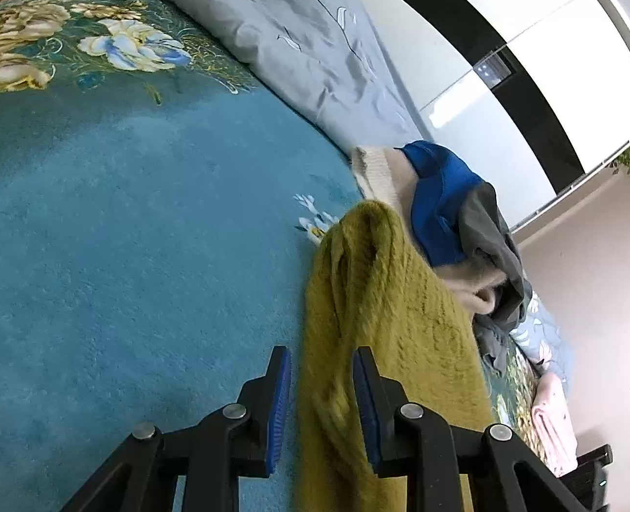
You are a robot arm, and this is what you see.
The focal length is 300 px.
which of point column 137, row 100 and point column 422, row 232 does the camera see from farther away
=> point column 422, row 232
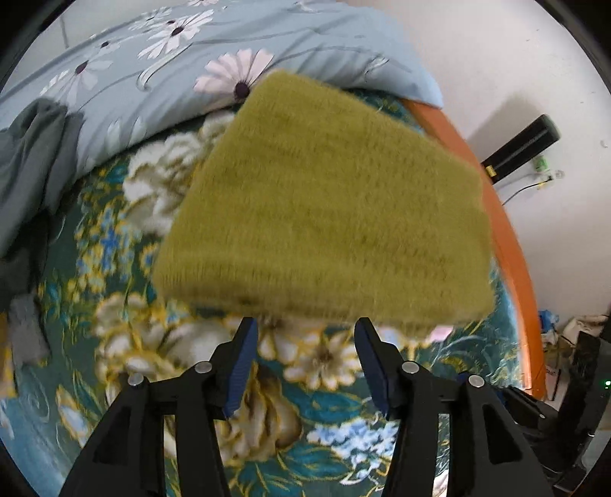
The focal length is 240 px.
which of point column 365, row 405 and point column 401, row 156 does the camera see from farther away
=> point column 365, row 405
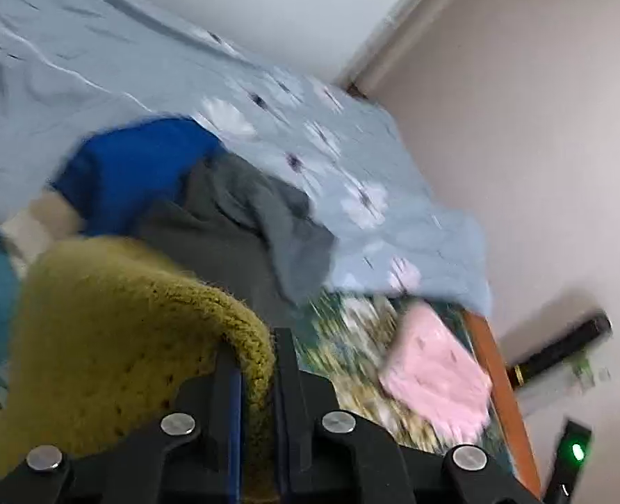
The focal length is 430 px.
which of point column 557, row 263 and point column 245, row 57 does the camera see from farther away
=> point column 557, row 263
